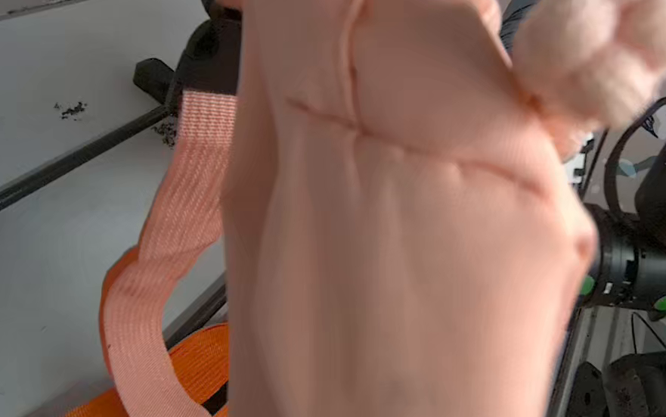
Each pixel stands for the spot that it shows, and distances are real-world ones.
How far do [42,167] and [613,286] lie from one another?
1.649 feet

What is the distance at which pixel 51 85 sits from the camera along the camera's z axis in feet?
1.959

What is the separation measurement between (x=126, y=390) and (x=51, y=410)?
0.104m

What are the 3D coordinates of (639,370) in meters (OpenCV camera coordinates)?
(0.269, 0.134, 0.424)

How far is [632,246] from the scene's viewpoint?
277 millimetres

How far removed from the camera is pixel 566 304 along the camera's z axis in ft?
0.210

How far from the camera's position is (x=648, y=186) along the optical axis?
27.0 centimetres

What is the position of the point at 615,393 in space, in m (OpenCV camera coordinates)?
(0.251, 0.154, 0.436)

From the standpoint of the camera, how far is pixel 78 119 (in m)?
0.584

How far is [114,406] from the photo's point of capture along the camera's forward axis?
16.31 inches

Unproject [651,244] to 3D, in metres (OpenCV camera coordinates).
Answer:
(0.188, 0.022, 0.276)

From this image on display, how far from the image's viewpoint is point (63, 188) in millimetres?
534

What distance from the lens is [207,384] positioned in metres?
0.452

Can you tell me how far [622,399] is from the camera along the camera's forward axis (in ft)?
1.398
